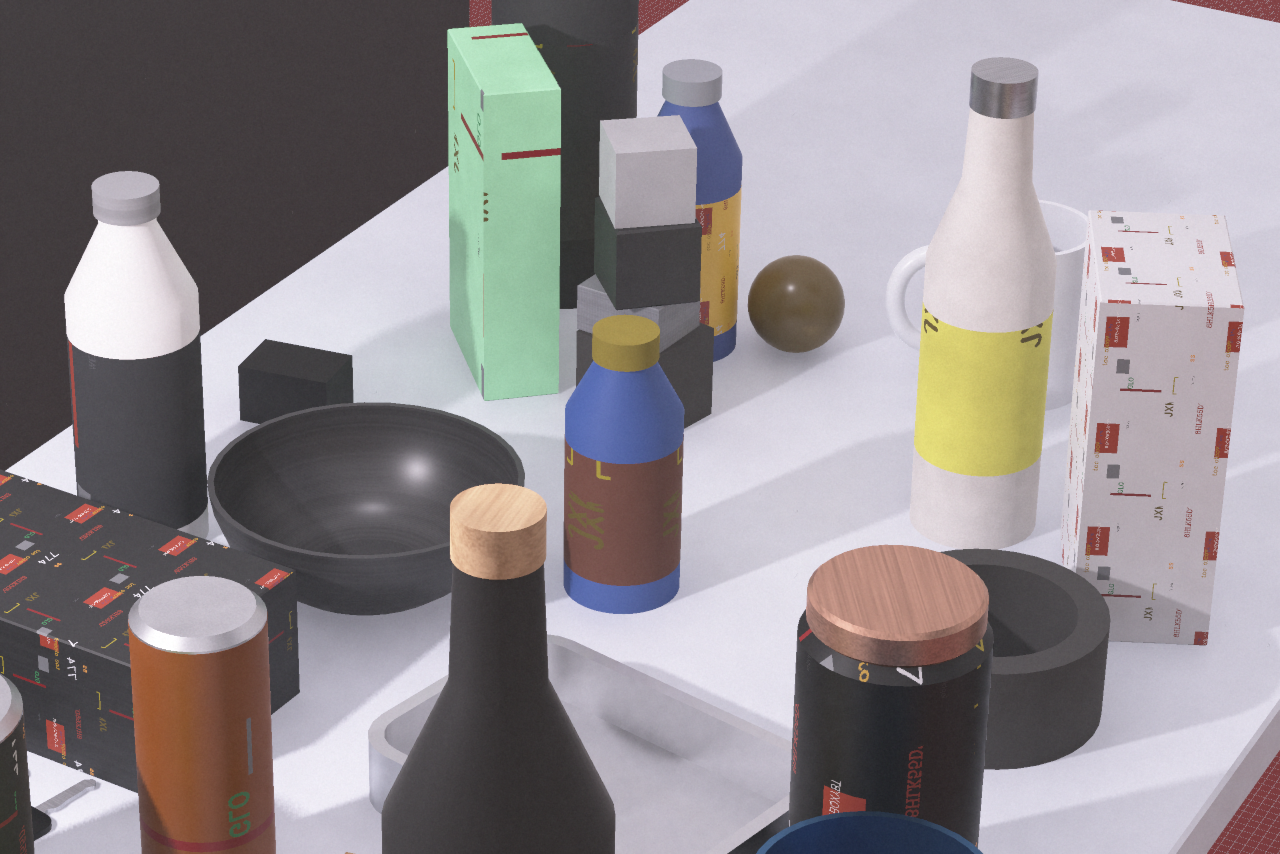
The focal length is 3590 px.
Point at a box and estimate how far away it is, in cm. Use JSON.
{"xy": [504, 210], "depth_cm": 175.8}
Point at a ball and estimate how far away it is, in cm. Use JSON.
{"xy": [796, 303], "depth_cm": 182.8}
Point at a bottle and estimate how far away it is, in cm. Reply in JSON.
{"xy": [986, 330], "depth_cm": 163.1}
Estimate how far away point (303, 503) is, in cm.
168.1
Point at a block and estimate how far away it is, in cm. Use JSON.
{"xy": [292, 380], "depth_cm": 176.3}
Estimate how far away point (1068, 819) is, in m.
1.495
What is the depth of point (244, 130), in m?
2.355
